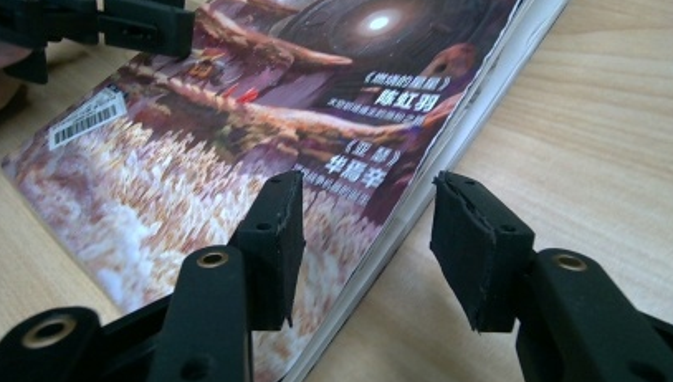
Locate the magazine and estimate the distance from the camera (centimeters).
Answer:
[263, 114], 16.0 centimeters

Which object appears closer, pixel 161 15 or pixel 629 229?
pixel 629 229

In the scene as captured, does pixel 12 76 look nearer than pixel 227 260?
No

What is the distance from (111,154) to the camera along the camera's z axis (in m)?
0.17

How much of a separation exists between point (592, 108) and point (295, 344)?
0.464ft

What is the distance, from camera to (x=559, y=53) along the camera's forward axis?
156mm

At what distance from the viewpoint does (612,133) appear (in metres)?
0.13

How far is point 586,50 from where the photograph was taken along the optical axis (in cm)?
15.4

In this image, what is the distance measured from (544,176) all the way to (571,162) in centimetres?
1.1

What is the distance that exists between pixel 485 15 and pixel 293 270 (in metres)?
0.12

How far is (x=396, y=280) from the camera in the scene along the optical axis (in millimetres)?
120

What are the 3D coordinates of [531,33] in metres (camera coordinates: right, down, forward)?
(0.086, -0.069, 0.156)

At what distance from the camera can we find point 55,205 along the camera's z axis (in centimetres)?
16.4

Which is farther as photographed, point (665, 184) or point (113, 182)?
point (113, 182)

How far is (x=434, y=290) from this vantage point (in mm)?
116

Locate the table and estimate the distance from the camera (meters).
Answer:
[586, 131], 0.134 meters

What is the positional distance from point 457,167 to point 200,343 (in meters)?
0.11

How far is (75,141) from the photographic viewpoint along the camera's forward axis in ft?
0.59

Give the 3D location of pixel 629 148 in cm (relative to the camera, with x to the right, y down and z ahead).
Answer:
(10.6, -1.6, 12.8)

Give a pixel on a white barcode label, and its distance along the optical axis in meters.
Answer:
(88,121), 0.185 meters
